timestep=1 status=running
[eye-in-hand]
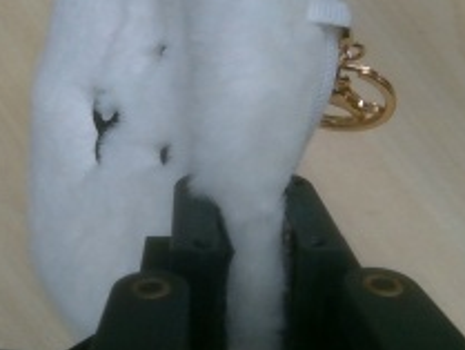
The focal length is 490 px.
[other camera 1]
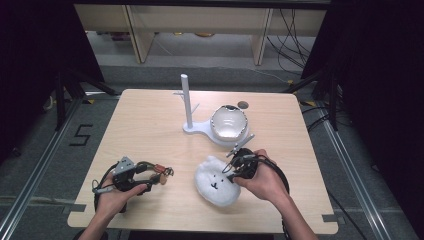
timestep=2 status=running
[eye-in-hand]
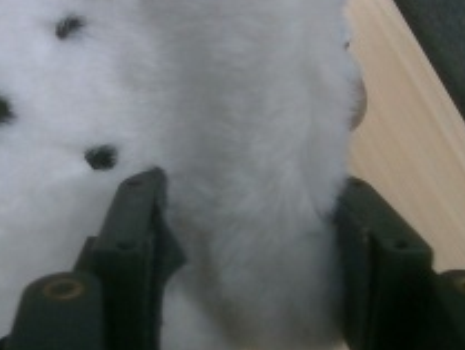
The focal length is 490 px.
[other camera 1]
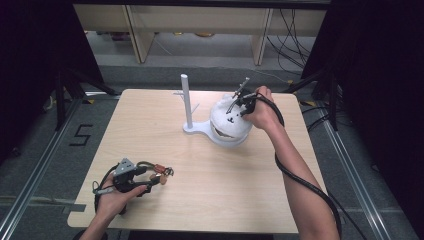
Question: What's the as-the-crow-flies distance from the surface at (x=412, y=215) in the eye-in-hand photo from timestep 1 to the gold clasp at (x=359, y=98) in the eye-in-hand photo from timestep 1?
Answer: 4.9 cm.

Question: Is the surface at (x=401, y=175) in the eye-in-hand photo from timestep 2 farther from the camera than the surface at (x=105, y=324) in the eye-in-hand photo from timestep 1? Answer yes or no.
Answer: Yes.

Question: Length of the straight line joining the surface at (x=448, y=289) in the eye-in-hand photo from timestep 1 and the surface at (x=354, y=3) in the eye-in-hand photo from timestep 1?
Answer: 11.9 cm.

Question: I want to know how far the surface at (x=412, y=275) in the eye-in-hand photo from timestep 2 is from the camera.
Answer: 7.5 cm.

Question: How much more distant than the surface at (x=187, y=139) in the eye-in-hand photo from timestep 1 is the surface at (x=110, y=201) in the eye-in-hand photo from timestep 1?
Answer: 3.5 cm.

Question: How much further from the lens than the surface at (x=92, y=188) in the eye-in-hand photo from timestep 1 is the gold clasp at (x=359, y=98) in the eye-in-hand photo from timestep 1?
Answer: 5.3 cm.

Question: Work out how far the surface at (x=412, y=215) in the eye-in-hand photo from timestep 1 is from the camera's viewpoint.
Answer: 19.1 cm.

